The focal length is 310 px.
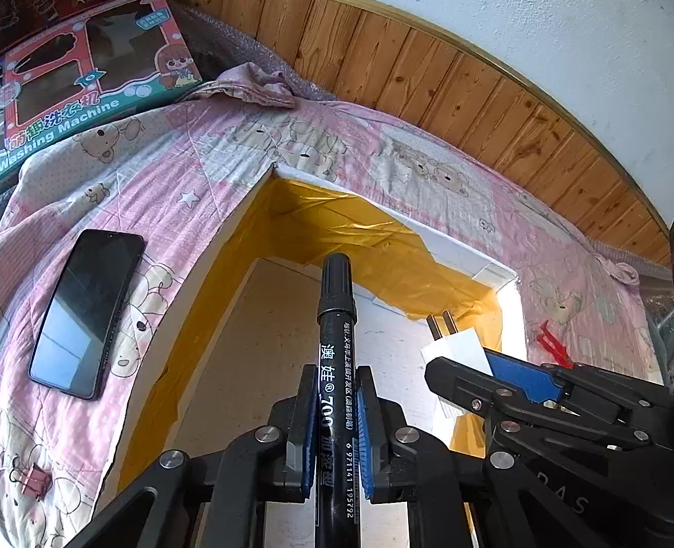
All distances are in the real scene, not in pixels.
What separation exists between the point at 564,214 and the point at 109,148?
0.90 meters

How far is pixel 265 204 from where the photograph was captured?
0.780 ft

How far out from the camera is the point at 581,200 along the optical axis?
1.810ft

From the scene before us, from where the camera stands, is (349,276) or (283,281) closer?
(349,276)

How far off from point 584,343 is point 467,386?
1.585 feet

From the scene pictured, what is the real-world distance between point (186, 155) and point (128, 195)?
10.3 centimetres

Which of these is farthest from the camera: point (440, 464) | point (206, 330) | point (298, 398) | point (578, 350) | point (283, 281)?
point (578, 350)

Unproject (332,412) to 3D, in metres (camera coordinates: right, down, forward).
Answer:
(-0.001, 0.045, 0.095)

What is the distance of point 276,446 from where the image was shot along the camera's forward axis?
2.83 inches

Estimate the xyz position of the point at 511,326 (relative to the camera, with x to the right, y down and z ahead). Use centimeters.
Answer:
(14.1, 4.0, 22.0)

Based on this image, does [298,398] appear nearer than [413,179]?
Yes

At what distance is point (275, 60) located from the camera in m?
0.49

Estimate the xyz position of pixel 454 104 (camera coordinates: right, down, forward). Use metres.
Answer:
(0.224, -0.329, 0.505)

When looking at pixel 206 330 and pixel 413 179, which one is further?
pixel 413 179

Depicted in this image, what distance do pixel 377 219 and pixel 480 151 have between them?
47.6 centimetres

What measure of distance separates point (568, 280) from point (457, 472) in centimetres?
61.1

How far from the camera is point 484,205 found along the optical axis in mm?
518

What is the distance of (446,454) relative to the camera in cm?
6.6

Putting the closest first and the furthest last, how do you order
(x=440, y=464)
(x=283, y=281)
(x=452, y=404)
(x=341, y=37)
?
(x=440, y=464) < (x=452, y=404) < (x=283, y=281) < (x=341, y=37)

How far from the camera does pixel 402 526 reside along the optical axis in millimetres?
203

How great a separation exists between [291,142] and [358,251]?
0.27 metres

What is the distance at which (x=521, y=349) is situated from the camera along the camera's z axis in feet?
0.64

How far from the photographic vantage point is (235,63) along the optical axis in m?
0.49
